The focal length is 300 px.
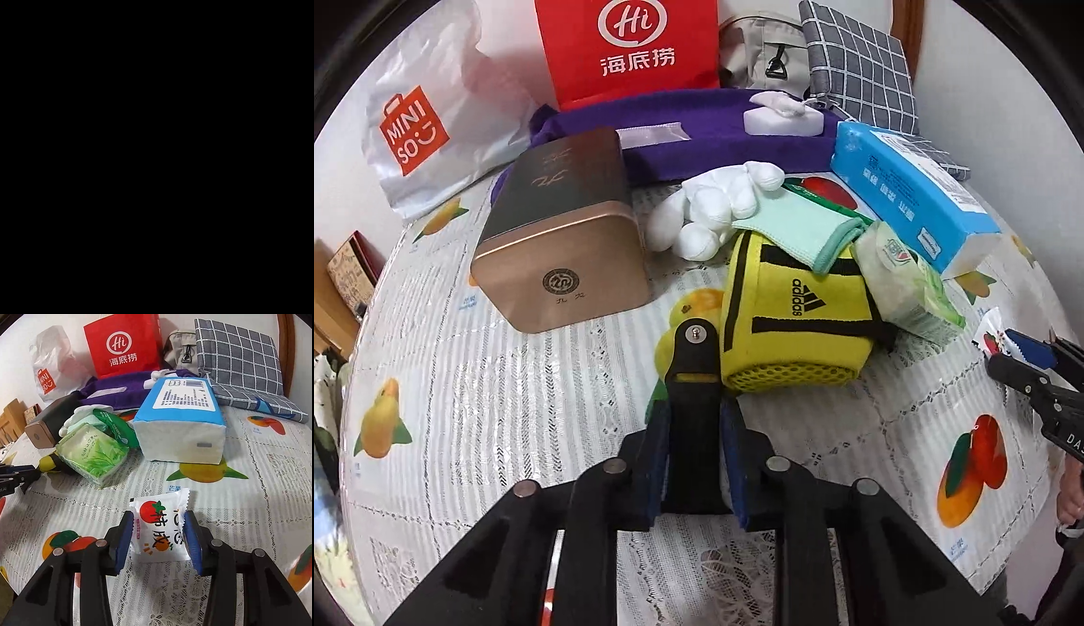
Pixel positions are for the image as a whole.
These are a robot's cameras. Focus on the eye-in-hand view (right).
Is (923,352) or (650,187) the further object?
(650,187)

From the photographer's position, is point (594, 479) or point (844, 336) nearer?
point (594, 479)

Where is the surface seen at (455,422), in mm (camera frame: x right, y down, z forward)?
(-136, 50, 123)

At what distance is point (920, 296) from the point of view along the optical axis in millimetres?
103

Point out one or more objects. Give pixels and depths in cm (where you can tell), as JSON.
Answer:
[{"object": "bronze metal tin", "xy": [564, 236], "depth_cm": 10.8}, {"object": "metal rivet", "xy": [696, 333], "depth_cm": 13.9}, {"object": "mint green folded cloth", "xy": [800, 229], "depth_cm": 14.1}, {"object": "white plush toy", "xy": [724, 212], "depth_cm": 14.5}, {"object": "red paper bag", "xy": [627, 48]}, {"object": "purple towel", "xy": [699, 145], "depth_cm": 19.6}]

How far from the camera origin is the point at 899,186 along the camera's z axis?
166mm

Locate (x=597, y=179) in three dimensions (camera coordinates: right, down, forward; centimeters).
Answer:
(-4.6, -7.3, 12.0)

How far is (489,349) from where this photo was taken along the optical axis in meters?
0.147

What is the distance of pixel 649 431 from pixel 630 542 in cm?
5.3

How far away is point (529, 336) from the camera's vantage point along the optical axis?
0.494ft

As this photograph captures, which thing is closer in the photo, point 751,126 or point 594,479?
point 594,479

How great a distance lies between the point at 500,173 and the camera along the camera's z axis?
0.268 m

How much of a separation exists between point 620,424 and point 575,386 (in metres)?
0.031

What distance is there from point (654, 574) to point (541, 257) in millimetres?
141

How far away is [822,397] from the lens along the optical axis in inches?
5.05

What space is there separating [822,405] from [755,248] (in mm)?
86

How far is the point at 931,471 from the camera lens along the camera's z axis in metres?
0.103

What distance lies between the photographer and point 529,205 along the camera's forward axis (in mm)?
113
